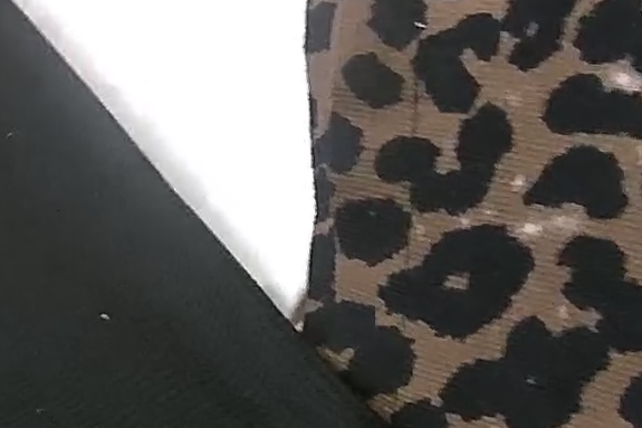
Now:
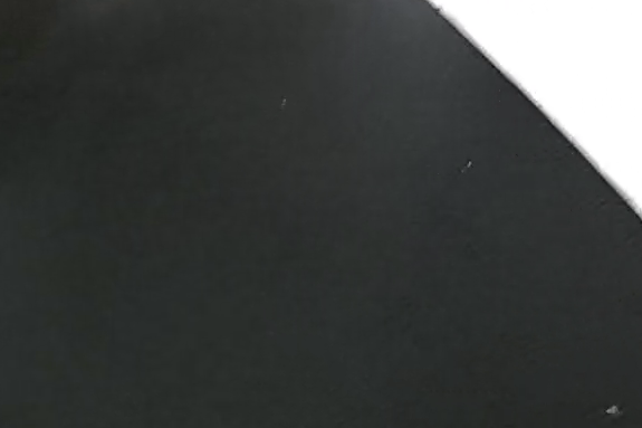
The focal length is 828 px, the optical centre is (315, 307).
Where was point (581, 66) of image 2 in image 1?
[140, 12]
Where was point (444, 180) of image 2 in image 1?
out of view
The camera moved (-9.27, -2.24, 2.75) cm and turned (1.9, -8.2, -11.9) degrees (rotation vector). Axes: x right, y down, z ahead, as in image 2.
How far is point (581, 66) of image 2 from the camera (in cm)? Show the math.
Match in image 1: (140, 12)
Lens distortion: too large to triangulate
Estimated depth ≈ 26.8 cm
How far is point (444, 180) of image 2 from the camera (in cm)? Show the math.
Match in image 1: out of view, so can't triangulate
Estimated depth ≈ 22.8 cm
